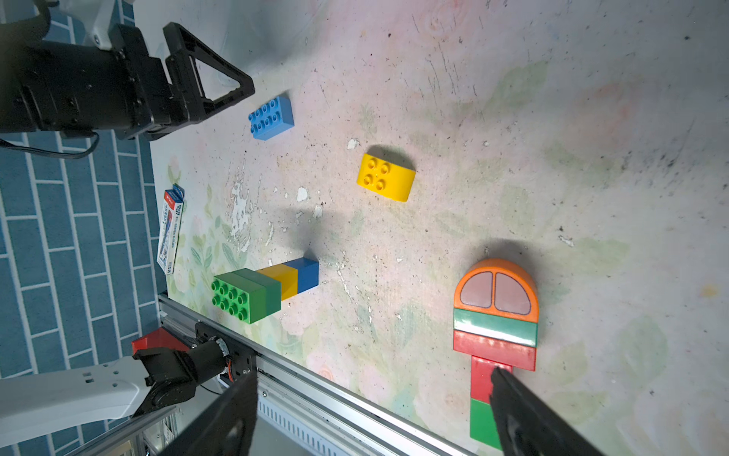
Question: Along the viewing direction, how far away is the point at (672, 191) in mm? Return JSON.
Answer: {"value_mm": 170}

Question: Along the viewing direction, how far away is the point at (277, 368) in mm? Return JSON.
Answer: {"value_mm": 431}

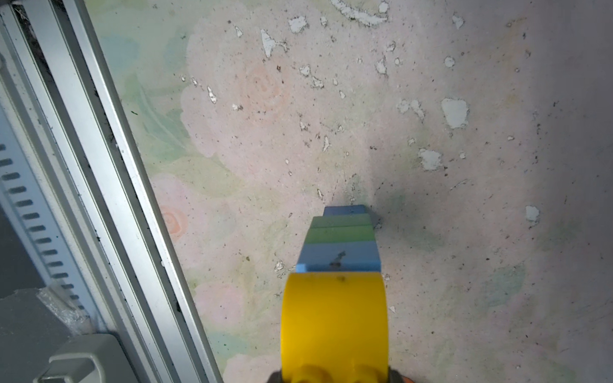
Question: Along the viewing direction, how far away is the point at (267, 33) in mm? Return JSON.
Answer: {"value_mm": 217}

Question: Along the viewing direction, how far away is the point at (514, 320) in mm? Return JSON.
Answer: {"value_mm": 243}

